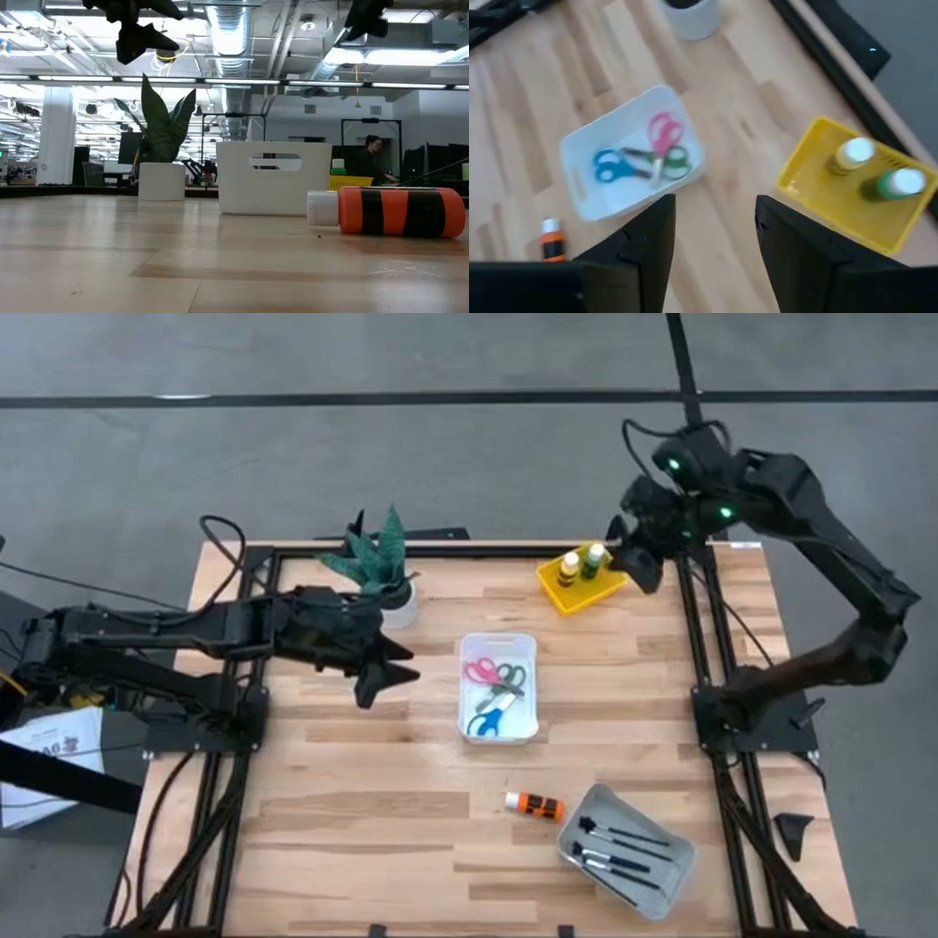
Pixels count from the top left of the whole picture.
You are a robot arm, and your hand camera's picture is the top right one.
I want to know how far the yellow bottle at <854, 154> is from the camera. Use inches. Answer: The camera is 12.1 inches from the yellow bottle at <854, 154>.
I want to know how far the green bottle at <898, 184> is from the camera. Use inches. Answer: The camera is 11.5 inches from the green bottle at <898, 184>.
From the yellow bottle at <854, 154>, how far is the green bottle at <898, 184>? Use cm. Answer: ~5.1 centimetres
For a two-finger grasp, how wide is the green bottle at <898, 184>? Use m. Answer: 0.031 metres, roughly.
